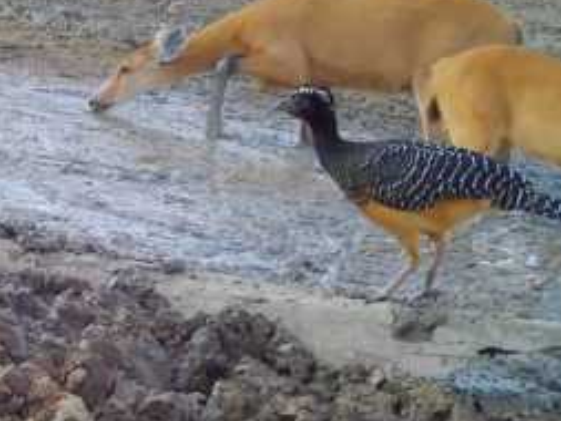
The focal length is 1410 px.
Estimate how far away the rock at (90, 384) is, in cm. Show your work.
Endpoints: (75, 354), (113, 386)
Physical size ≈ 15.6 cm
Size in the image = √((113 - 75)² + (386 - 354)²) = 50 px
Distance = focal length · physical size / size in the image = 1410 · 15.6 / 50 = 439.9 cm
